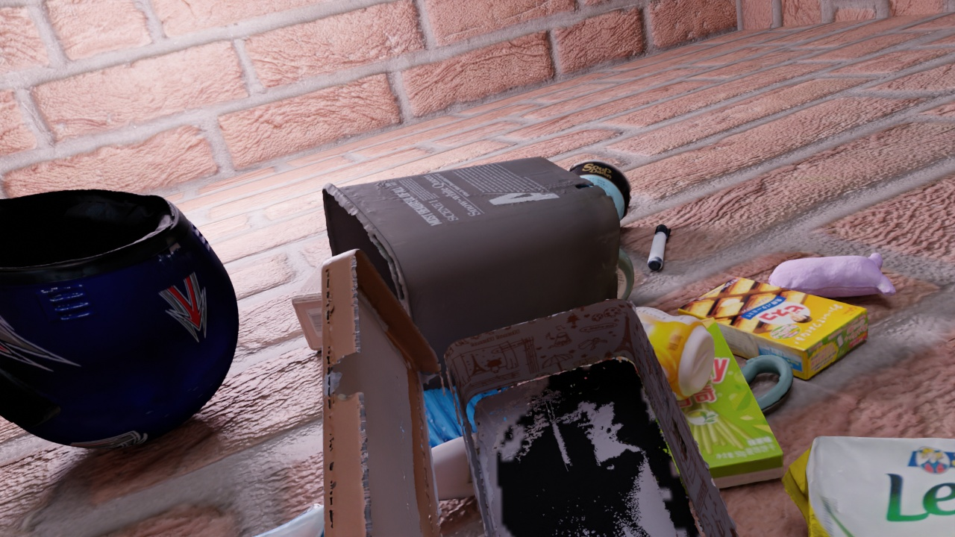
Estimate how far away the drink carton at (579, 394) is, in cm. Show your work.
Edges: (531, 414), (640, 387)
True span: about 9.0 cm
Span in pixels = sqrt((640 - 531)^2 + (414 - 387)^2) = 112 px
Focal length: about 680 px
Distance = focal length * true span / span in pixels = 680 * 9.0 / 112 = 54.6 cm
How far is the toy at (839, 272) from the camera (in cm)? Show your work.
Edges: (768, 282), (886, 276)
True span: about 11.8 cm
Span in pixels = sqrt((886 - 768)^2 + (282 - 276)^2) = 118 px
Distance = focal length * true span / span in pixels = 680 * 11.8 / 118 = 68.0 cm
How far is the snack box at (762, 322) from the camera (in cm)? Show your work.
Edges: (684, 305), (854, 348)
True span: about 16.1 cm
Span in pixels = sqrt((854 - 684)^2 + (348 - 305)^2) = 175 px
Distance = focal length * true span / span in pixels = 680 * 16.1 / 175 = 62.6 cm
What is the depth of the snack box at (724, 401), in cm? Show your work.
Edges: (681, 315), (757, 482)
True span: about 14.2 cm
Span in pixels = sqrt((757 - 681)^2 + (482 - 315)^2) = 183 px
Distance = focal length * true span / span in pixels = 680 * 14.2 / 183 = 52.8 cm
